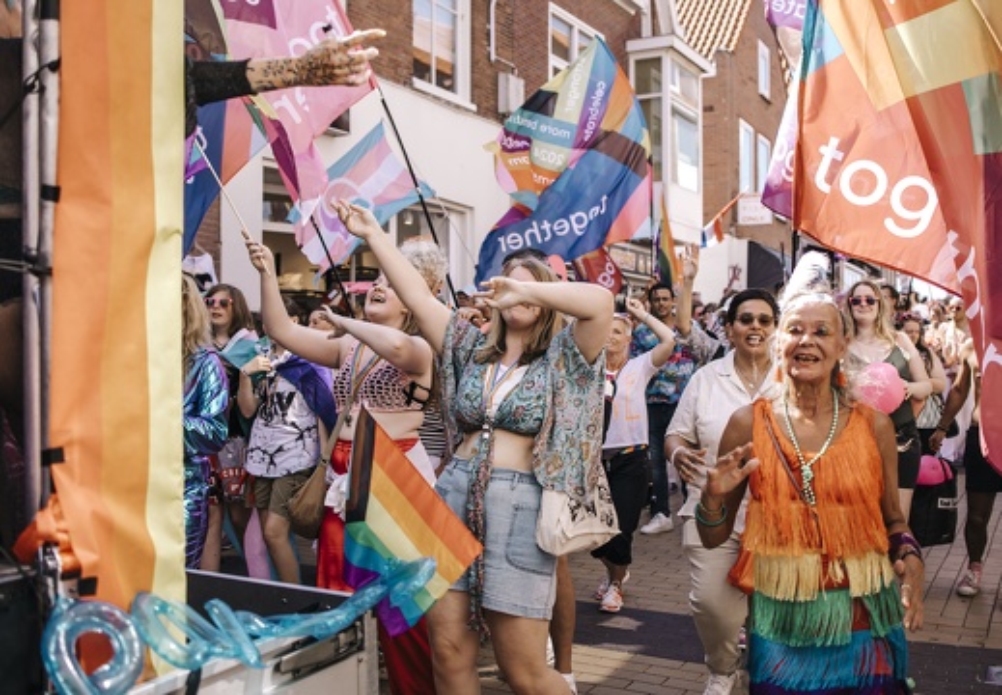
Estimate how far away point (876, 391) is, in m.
4.461
